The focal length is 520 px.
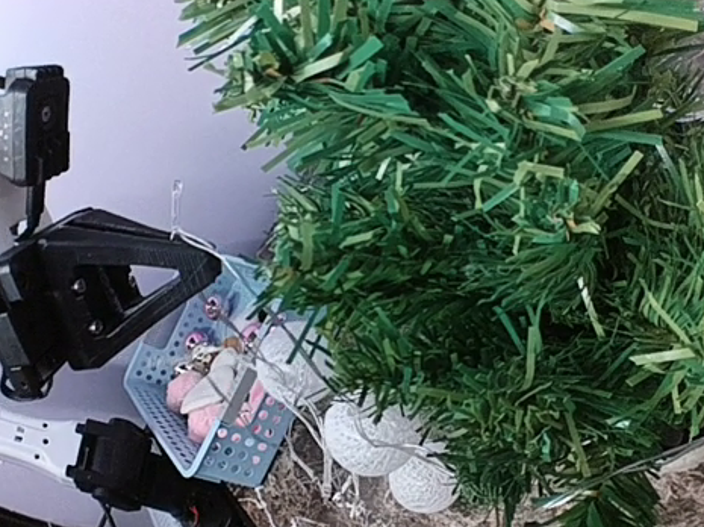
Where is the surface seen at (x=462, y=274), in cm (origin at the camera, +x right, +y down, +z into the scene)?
(2.7, 0.3, 12.3)

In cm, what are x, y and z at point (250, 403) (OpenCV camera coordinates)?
(-9.0, 12.4, 44.3)

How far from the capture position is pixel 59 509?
64.1 cm

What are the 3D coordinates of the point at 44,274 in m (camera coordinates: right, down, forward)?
(-0.138, 0.003, 0.205)

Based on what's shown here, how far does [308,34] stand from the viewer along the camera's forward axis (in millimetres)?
95

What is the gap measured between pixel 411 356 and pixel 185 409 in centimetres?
47.3

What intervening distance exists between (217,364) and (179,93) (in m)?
0.371

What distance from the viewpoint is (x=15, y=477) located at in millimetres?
600

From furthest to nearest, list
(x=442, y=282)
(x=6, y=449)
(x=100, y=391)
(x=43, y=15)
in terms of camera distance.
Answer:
1. (x=100, y=391)
2. (x=43, y=15)
3. (x=6, y=449)
4. (x=442, y=282)

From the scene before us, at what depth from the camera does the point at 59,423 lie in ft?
1.479

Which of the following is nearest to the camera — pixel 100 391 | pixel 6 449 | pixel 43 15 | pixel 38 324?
pixel 38 324

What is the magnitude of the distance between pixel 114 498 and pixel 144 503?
0.039 meters

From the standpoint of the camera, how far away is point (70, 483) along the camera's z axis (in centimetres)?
43.4

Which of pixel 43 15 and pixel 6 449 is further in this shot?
pixel 43 15

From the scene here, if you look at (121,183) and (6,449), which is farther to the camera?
(121,183)

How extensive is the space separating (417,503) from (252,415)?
185 mm

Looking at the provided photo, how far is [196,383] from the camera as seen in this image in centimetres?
58.6

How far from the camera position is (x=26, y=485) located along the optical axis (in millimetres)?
611

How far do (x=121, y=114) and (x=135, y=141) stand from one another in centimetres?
4.2

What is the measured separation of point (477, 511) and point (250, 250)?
55.1 centimetres

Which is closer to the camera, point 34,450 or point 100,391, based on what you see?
point 34,450

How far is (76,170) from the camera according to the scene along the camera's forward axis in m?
0.607

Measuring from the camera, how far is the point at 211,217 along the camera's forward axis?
0.726 m
